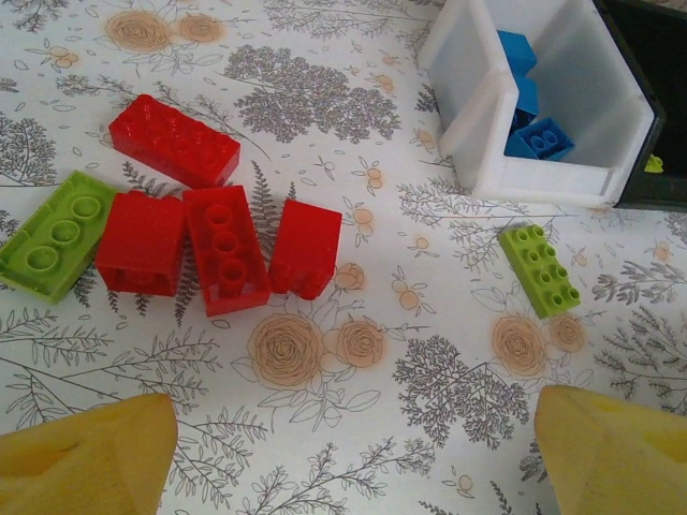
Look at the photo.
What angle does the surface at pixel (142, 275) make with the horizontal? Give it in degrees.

86°.

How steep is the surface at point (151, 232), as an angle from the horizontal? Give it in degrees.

0°.

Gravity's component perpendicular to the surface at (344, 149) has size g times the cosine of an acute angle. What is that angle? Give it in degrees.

0°.

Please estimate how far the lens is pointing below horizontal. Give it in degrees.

59°.

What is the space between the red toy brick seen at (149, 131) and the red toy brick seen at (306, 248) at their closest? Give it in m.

0.040 metres.

